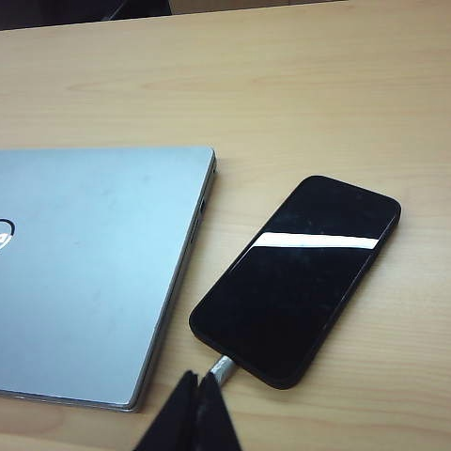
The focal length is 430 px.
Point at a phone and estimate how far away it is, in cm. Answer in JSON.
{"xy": [270, 312], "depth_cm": 26.7}
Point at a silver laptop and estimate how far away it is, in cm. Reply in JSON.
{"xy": [63, 244], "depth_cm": 32.2}
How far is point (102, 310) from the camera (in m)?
0.275
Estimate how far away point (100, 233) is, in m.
0.324
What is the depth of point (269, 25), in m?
0.600
